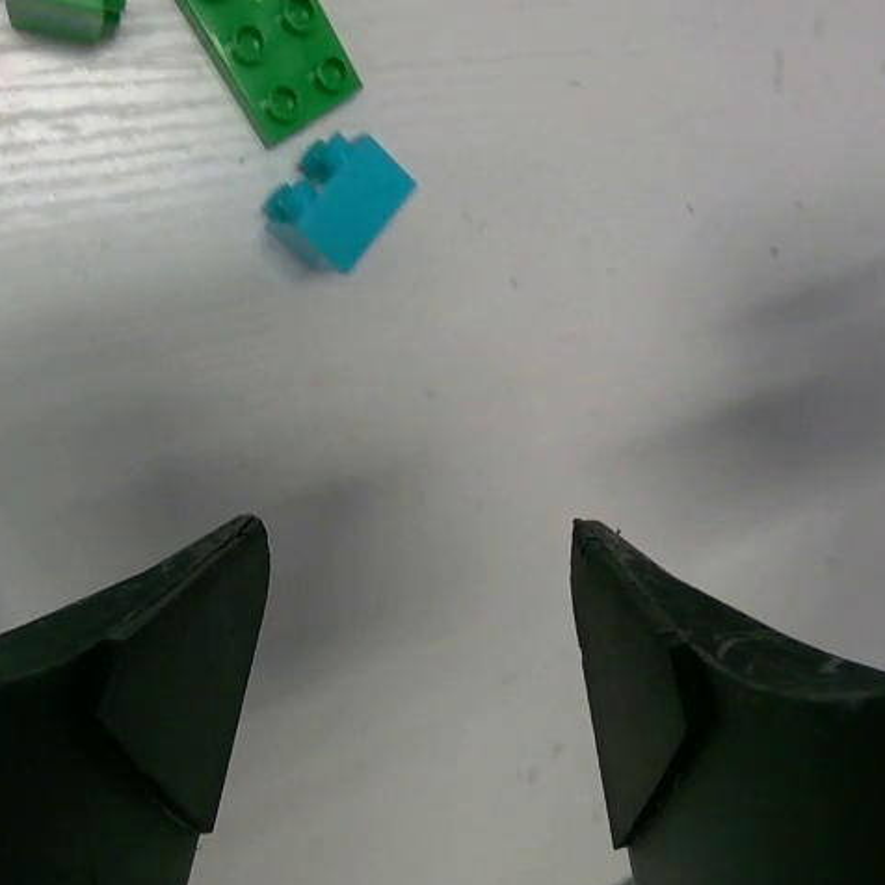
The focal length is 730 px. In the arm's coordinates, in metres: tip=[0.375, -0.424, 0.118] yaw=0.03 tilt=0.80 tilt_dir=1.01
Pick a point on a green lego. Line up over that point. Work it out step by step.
Green lego: at (281, 60)
Going straight down, the gripper lands at: (276, 440)
Offset right in the image ≈ 0.002 m
Offset up in the image ≈ 0.107 m
Image right, in the arm's axes = (cos(yaw), sin(yaw)) = (cos(0.03), sin(0.03)) = (1.000, 0.030)
Image up, in the arm's axes = (-sin(yaw), cos(yaw)) = (-0.030, 1.000)
Move = offset right × image right + offset up × image up = 0.002 × (1.000, 0.030) + 0.107 × (-0.030, 1.000) = (-0.001, 0.107) m
Target = tip + move = (0.375, -0.424) + (-0.001, 0.107) = (0.374, -0.317) m
Distance to move = √((-0.001)² + 0.107²) = 0.107 m
Lined up before moving (within 0.02 m)? 0.107 ≥ 0.02, so no
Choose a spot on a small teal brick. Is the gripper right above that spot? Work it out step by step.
Small teal brick: at (328, 214)
Going straight down, the gripper lands at: (276, 440)
Offset right in the image ≈ 0.007 m
Offset up in the image ≈ 0.066 m
Image right, in the arm's axes = (cos(yaw), sin(yaw)) = (cos(0.03), sin(0.03)) = (1.000, 0.030)
Image up, in the arm's axes = (-sin(yaw), cos(yaw)) = (-0.030, 1.000)
Move = offset right × image right + offset up × image up = 0.007 × (1.000, 0.030) + 0.066 × (-0.030, 1.000) = (0.005, 0.066) m
Target = tip + move = (0.375, -0.424) + (0.005, 0.066) = (0.380, -0.358) m
Distance to move = √(0.005² + 0.066²) = 0.066 m
Lined up (within 0.02 m)? 0.066 ≥ 0.02, so no
